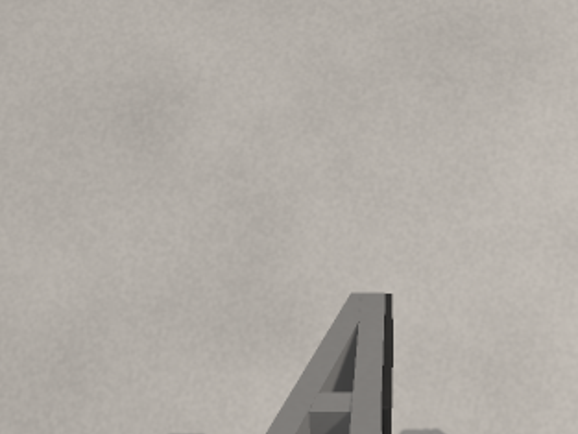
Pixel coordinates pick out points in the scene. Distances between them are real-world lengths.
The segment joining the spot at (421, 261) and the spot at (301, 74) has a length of 3.1 centimetres.
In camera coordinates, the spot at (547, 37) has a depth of 14.2 centimetres.
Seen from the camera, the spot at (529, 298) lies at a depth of 13.6 centimetres.
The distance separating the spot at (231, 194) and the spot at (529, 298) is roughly 4.3 centimetres.
